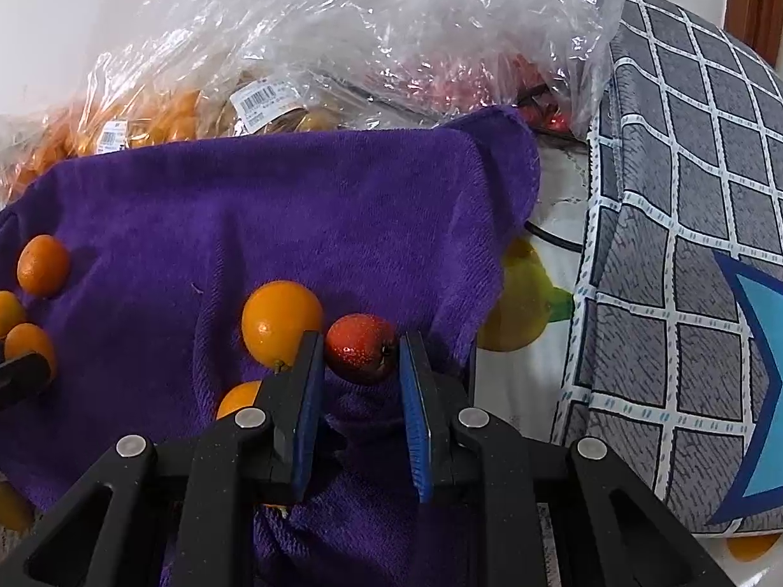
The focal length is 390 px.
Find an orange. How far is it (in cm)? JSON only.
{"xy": [43, 265], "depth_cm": 18.4}
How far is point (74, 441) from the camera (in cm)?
12.9
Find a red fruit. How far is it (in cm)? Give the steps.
Pixel: (362, 340)
Endpoints: (360, 313), (360, 384)
Apparent size = 384 - 313 = 71 px
True size ≈ 2.2 cm
Depth = focal length × true size / apparent size = 390 × 2.2 / 71 = 12.1 cm
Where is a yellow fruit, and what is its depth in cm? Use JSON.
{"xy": [277, 314], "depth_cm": 13.4}
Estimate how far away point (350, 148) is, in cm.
19.4
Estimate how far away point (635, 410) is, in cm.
9.4
